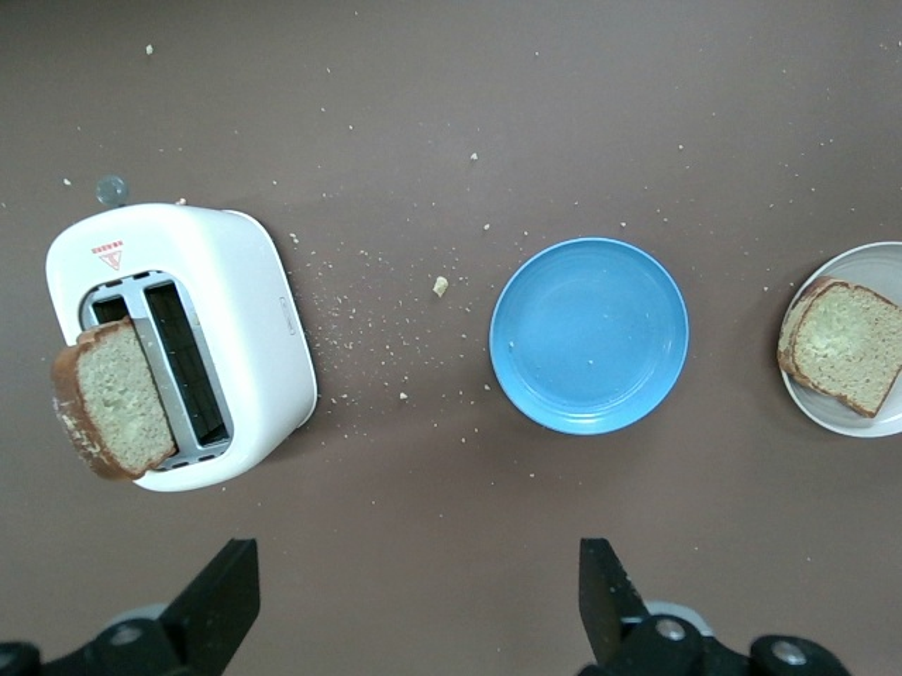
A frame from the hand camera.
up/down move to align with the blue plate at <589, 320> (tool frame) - 52mm up
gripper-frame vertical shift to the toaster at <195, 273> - 93mm up
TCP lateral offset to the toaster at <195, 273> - 182mm to the left
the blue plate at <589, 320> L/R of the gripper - right
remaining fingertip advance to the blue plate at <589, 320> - 398mm
